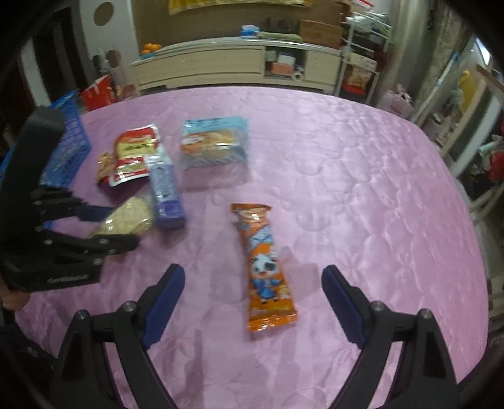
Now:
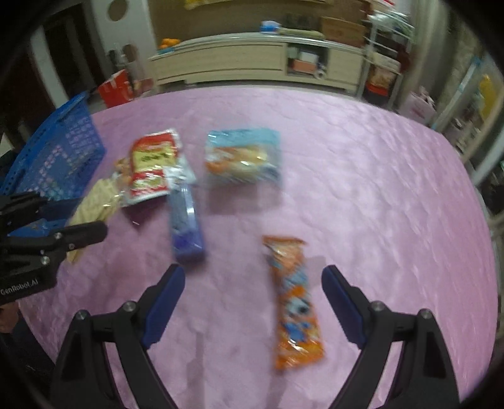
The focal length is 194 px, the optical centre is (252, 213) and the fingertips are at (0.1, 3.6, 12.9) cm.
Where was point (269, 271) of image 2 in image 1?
[238, 235]
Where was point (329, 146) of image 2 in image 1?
[296, 132]
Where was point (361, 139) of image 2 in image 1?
[328, 125]
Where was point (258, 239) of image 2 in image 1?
[228, 209]
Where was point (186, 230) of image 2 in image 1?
[163, 202]
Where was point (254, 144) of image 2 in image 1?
[224, 128]
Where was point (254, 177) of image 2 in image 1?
[224, 157]
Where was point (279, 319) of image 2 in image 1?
[249, 278]
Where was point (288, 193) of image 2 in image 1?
[256, 170]
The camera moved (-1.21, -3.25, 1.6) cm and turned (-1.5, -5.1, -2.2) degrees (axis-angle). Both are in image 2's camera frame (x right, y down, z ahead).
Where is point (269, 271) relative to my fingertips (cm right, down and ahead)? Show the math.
In image 1: (238, 235)
Lens distortion: small
With the camera's turn undone = (238, 235) rotated by (1.5, 5.1, 2.2) degrees = (255, 230)
Shift in y = 230 − 271 = -41 px
Pixels from centre = 230 − 213 = 17 px
Depth = (focal length × move down − pixels from centre × move ahead) / shift = (194 × (-3.25) − 17 × 1.6) / (-41) = (-630.5 − 27.2) / (-41) = -657.7 / (-41) = 16.0 cm
Right of the camera = (x − centre x) × depth / focal length = (269 − 252) × 16.0 / 194 = 1.4 cm
Down from the camera = (y − centre y) × depth / focal length = (271 − 213) × 16.0 / 194 = 4.8 cm
Offset = (right, down, depth) − fingertips = (1.4, 4.8, 16.0) − (0.1, 3.6, 12.9) = (1.3, 1.2, 3.1) cm
Between the fingers? no
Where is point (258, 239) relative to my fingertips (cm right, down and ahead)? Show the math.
In image 1: (228, 209)
Lens distortion: small
With the camera's turn undone = (228, 209) rotated by (1.5, 5.1, 2.2) degrees = (246, 203)
Shift in y = 203 − 239 = -36 px
Pixels from centre = 203 − 213 = -10 px
Depth = (focal length × move down − pixels from centre × move ahead) / shift = (194 × (-3.25) − (-10) × 1.6) / (-36) = (-630.5 − (-16)) / (-36) = -614.5 / (-36) = 17.1 cm
Right of the camera = (x − centre x) × depth / focal length = (258 − 252) × 17.1 / 194 = 0.5 cm
Down from the camera = (y − centre y) × depth / focal length = (239 − 213) × 17.1 / 194 = 2.3 cm
Offset = (right, down, depth) − fingertips = (0.5, 2.3, 17.1) − (0.1, 3.6, 12.9) = (0.4, -1.3, 4.2) cm
Between the fingers? no
